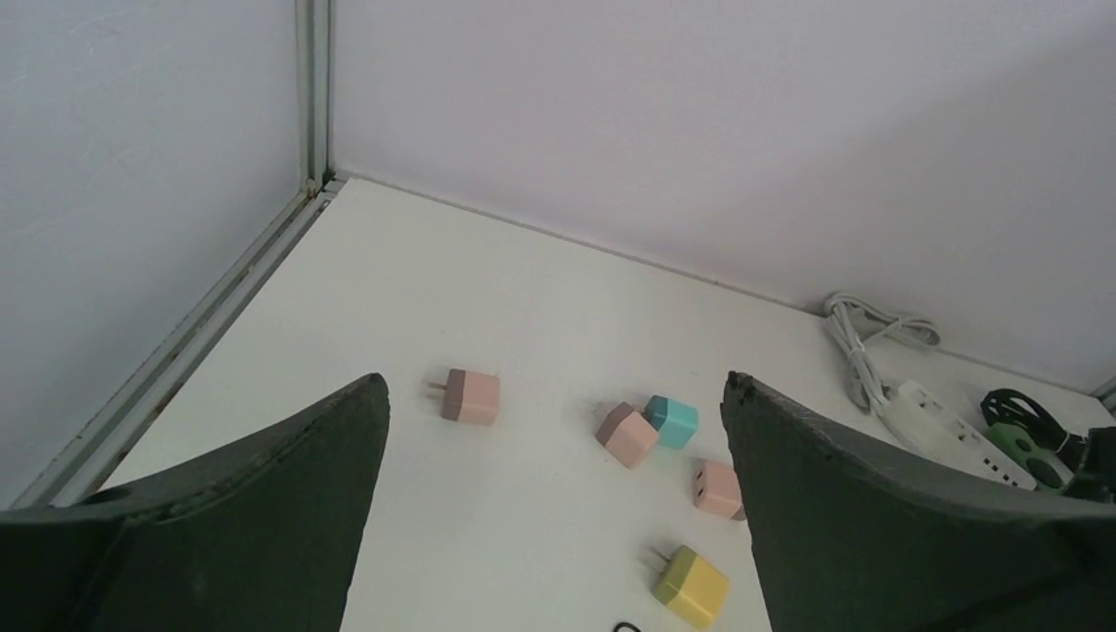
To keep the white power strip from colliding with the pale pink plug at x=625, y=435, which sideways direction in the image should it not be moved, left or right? Left.
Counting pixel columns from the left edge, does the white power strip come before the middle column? No.
